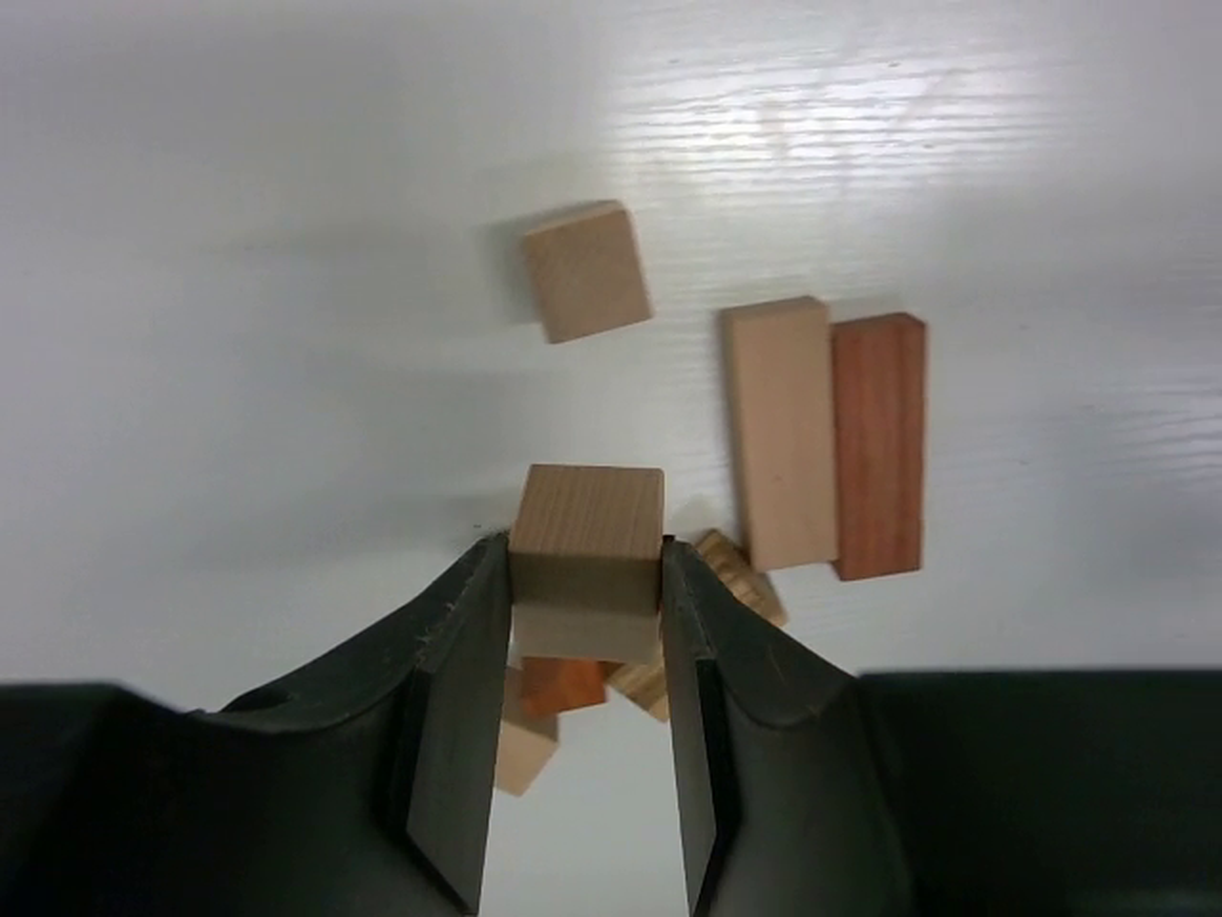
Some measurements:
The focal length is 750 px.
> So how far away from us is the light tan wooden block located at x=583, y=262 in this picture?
197 mm
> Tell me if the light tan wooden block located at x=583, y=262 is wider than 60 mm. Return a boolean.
False
